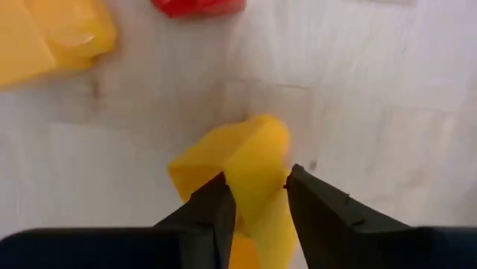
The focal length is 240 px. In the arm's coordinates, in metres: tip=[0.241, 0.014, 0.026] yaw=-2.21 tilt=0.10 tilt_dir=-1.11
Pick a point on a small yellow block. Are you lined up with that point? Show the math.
Small yellow block: at (247, 161)
Where the gripper would land: (262, 176)
Offset right in the image ~ -0.008 m
Offset up in the image ~ 0.011 m
Image right, in the arm's axes = (cos(yaw), sin(yaw)) = (cos(-2.21), sin(-2.21)) = (-0.597, -0.803)
Image up, in the arm's axes = (-sin(yaw), cos(yaw)) = (0.803, -0.597)
Move = offset right * image right + offset up * image up = -0.008 * (-0.597, -0.803) + 0.011 * (0.803, -0.597) = (0.014, 0.000) m
Goal = tip + move = (0.241, 0.014) + (0.014, 0.000) = (0.255, 0.014) m
Length of the move = sqrt(0.014**2 + 0.000**2) = 0.014 m
Lined up (within 0.02 m)? 0.014 < 0.02, so yes
